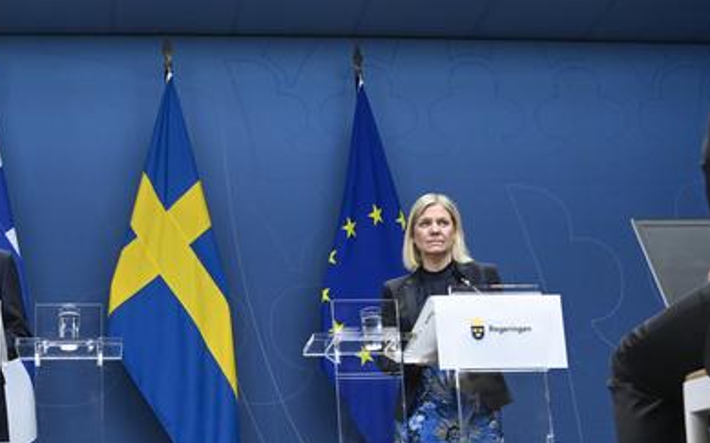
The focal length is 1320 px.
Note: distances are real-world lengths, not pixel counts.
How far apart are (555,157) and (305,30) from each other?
4.40 ft

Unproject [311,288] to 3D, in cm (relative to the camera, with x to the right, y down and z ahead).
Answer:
(-20, 31, 605)

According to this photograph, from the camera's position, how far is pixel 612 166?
6.58 meters

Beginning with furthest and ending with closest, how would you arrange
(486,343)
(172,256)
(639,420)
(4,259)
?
(172,256), (4,259), (486,343), (639,420)

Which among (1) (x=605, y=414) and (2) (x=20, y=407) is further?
(1) (x=605, y=414)

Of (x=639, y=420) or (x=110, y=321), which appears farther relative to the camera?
(x=110, y=321)

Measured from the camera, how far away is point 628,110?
22.0ft

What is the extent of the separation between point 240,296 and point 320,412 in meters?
0.63

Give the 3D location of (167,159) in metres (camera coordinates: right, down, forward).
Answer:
(-0.85, -0.28, 5.97)

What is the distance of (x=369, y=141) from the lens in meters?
6.21

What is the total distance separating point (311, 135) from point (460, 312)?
7.67 ft

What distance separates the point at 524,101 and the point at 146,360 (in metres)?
2.28

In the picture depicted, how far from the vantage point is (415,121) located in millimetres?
6426

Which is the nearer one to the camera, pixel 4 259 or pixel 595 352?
pixel 4 259

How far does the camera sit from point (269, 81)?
6343 mm

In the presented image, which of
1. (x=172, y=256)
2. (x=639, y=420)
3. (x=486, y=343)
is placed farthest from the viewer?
(x=172, y=256)

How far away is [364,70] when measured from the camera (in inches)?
254

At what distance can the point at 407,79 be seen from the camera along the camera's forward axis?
6489 mm

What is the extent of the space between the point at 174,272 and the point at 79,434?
5.13 feet

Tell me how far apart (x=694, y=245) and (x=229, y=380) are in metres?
2.28

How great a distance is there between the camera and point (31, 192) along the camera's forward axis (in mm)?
5945

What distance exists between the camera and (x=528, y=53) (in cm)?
669

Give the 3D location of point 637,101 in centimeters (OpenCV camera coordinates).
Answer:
(136, -59, 674)
